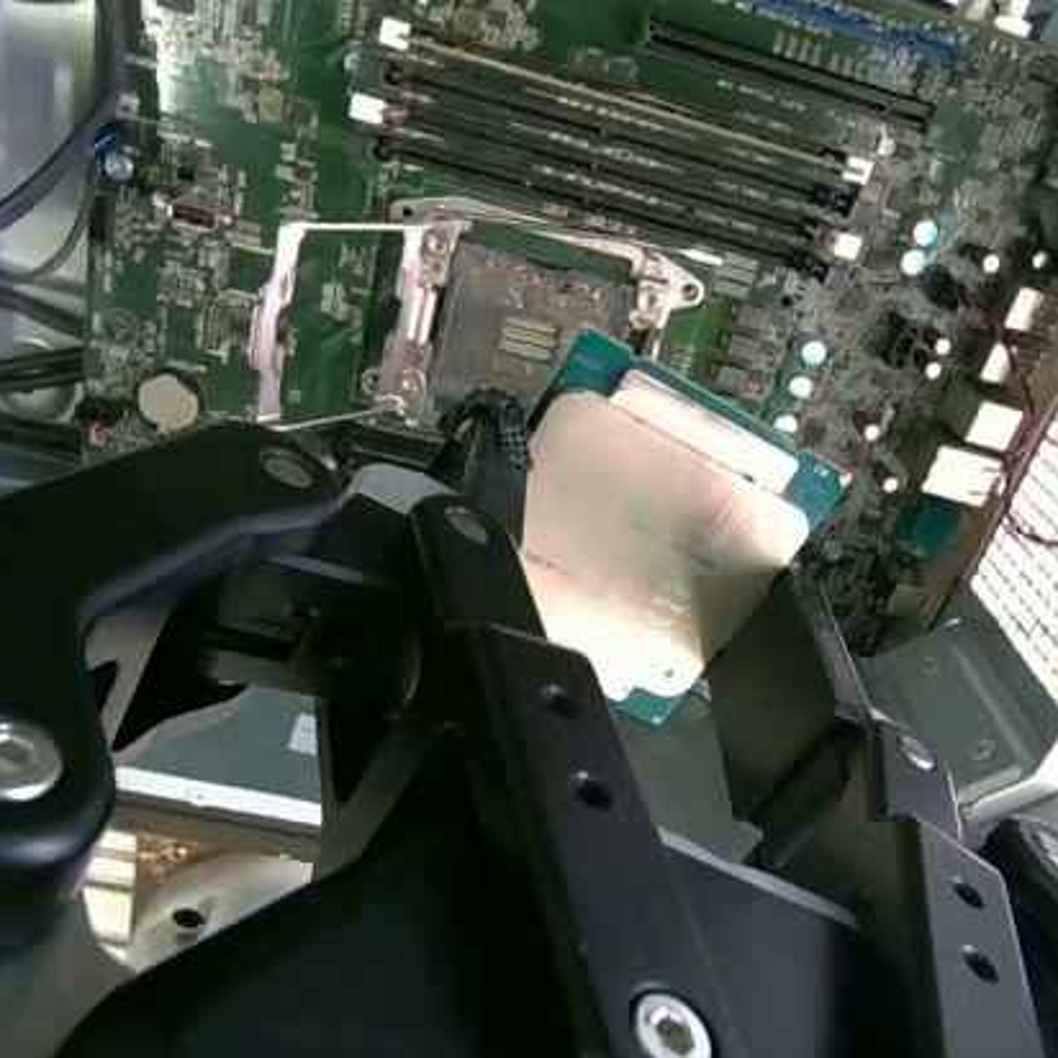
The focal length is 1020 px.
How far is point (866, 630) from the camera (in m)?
0.398
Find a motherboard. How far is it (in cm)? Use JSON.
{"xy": [381, 206], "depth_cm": 31.7}
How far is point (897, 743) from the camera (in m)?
0.124
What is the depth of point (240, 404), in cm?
34.9
